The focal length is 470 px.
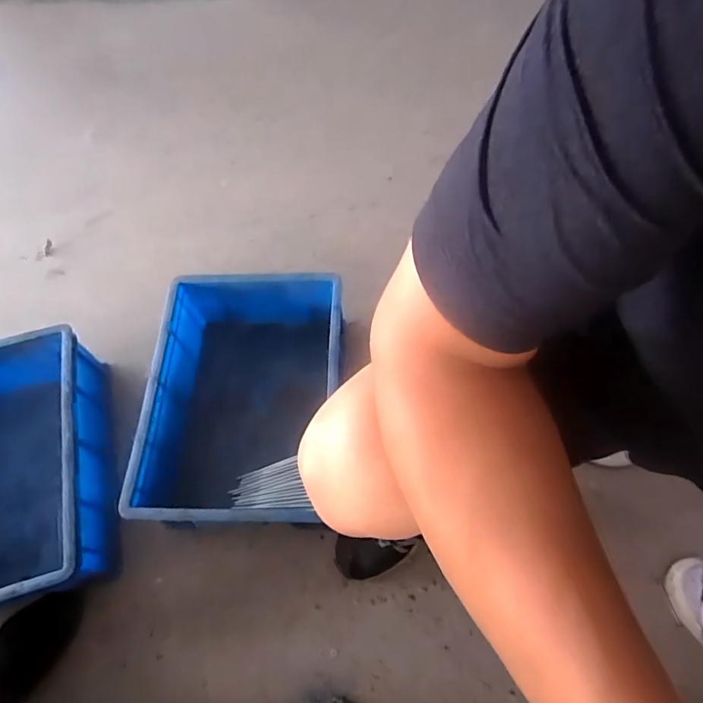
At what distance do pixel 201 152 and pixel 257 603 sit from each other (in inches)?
40.07

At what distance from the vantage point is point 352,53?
125.0 centimetres

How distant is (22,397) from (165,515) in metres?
0.459

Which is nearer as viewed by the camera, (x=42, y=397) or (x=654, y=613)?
(x=654, y=613)

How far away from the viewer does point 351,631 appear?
0.697 meters

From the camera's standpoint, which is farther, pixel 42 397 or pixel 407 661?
pixel 42 397

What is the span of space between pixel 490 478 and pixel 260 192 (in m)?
1.049

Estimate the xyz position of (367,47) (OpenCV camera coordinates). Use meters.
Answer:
(0.042, -0.821, 1.270)

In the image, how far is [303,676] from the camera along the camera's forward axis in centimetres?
66.7

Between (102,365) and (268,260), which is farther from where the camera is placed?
(268,260)

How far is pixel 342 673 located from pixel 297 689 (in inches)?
2.53

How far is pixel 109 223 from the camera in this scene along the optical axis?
1075mm

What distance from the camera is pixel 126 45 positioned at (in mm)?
1415

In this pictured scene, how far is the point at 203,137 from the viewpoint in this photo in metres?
1.202

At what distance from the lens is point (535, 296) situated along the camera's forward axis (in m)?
0.198

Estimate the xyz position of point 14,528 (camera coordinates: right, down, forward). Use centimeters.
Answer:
(-56.4, 29.7, 78.9)

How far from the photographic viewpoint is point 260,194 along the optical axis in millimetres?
1121

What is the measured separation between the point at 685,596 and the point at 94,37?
1.986 metres

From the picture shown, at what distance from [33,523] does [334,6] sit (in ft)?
4.950

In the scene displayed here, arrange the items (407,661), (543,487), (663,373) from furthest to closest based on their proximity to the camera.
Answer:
(407,661) → (663,373) → (543,487)

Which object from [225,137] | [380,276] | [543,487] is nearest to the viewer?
[543,487]

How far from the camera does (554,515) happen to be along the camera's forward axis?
20.9 centimetres

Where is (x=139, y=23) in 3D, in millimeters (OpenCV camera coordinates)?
(-650, -1006, 1442)
